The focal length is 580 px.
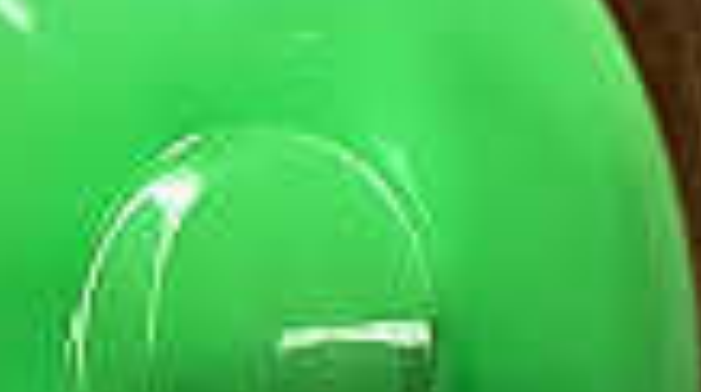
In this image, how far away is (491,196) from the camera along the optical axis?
0.382 feet

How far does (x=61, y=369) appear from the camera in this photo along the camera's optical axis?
0.193 metres

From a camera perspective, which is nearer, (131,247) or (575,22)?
(575,22)

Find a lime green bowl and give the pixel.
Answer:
(234, 253)

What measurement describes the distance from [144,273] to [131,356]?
0.029 metres

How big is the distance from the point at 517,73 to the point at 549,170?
0.016 meters

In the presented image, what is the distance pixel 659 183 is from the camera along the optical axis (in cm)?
7.1

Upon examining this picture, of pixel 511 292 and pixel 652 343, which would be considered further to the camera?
pixel 511 292

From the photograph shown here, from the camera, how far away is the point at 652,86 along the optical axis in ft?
2.273

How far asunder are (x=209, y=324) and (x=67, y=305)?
53 millimetres

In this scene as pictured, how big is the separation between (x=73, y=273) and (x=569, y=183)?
17.0 centimetres

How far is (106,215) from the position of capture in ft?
0.654

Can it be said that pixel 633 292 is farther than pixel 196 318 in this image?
No

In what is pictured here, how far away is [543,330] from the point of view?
0.102 meters

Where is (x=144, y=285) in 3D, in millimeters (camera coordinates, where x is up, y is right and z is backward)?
(-31, -72, -196)

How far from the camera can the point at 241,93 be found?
18.8 centimetres

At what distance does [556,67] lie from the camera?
85mm

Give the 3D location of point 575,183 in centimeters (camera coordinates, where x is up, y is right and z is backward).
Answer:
(0.2, 3.3, -8.8)
